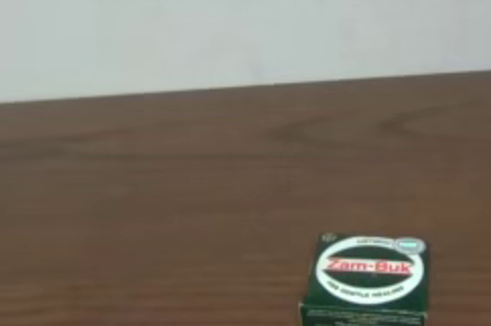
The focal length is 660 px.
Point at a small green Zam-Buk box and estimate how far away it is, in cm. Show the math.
Location: (364, 306)
Opposite edges: (308, 286), (427, 294)
Apparent span = sqrt((427 - 308)^2 + (294 - 286)^2) = 119 px
True span ≈ 5.9 cm
Distance from the camera = focal length * true span / apparent span = 660 * 5.9 / 119 = 32.7 cm
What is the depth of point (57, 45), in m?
0.590
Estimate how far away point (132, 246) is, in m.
0.417
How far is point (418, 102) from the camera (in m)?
0.572
